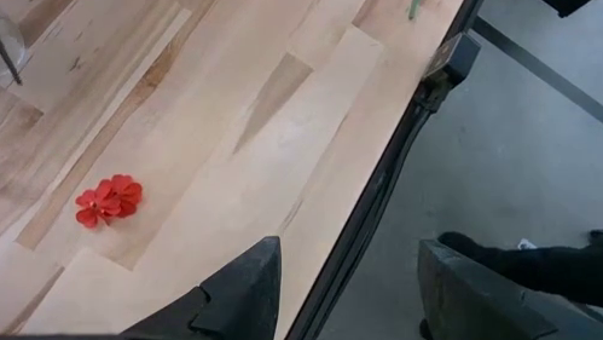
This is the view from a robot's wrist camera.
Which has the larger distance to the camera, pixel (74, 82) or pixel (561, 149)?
Pixel (561, 149).
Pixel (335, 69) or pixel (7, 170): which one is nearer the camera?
Pixel (7, 170).
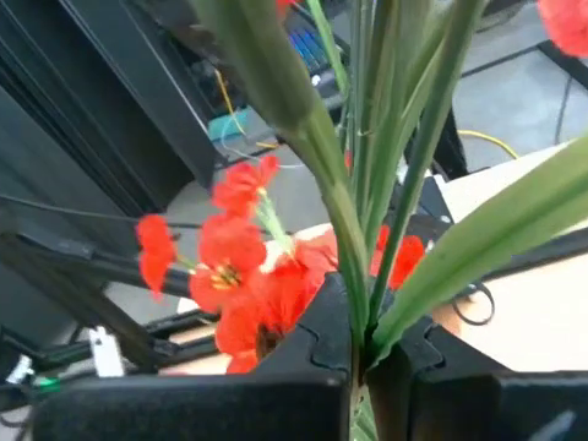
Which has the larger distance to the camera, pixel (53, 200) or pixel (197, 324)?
Pixel (53, 200).
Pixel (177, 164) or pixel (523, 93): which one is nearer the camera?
Pixel (523, 93).
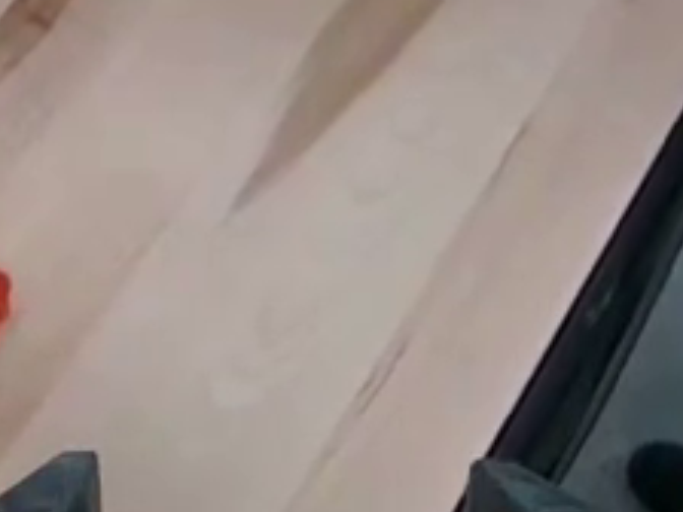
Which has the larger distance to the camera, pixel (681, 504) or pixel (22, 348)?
Pixel (681, 504).
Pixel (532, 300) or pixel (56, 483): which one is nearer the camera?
Pixel (56, 483).
